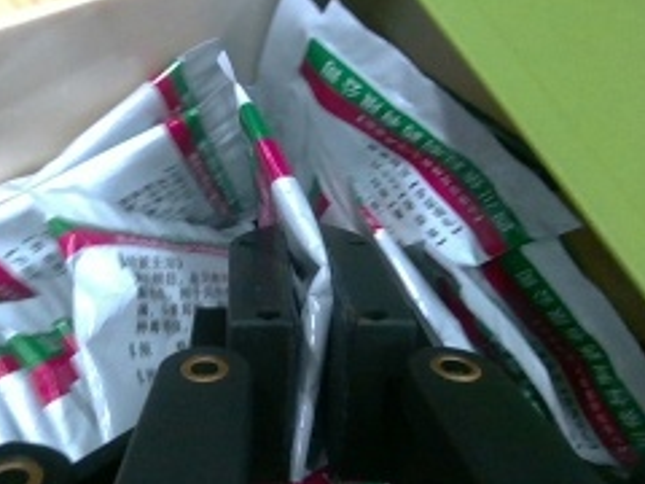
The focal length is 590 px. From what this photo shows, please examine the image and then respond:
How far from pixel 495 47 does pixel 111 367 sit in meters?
0.080

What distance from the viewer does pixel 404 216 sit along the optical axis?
131mm

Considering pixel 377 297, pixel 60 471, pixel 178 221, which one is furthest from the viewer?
pixel 178 221

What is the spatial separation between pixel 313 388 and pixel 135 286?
3.1cm

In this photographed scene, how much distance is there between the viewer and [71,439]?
0.079 metres

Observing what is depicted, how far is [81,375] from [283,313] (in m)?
0.033

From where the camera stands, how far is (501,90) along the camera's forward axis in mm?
98

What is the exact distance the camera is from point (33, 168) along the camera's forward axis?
0.099m

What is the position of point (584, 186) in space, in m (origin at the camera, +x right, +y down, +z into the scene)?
(0.040, -0.008, 0.096)

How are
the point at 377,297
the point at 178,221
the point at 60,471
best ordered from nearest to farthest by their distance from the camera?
the point at 60,471
the point at 377,297
the point at 178,221

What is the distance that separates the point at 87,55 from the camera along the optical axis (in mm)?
100

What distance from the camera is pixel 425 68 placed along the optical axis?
0.118 metres

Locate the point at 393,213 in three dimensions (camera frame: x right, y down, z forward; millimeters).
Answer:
(14, -6, 125)

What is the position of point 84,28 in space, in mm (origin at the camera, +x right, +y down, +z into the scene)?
(-40, -36, 95)

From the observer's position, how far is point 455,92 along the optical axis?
116 mm

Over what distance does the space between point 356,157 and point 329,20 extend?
0.094 ft

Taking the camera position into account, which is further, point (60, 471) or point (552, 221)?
point (552, 221)

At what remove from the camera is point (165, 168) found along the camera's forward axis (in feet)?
0.315

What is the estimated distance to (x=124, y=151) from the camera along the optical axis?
92 mm

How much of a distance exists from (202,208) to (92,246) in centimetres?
2.8

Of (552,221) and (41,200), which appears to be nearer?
(41,200)

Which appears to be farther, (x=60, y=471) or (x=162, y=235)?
(x=162, y=235)

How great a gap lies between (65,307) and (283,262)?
3.6 centimetres
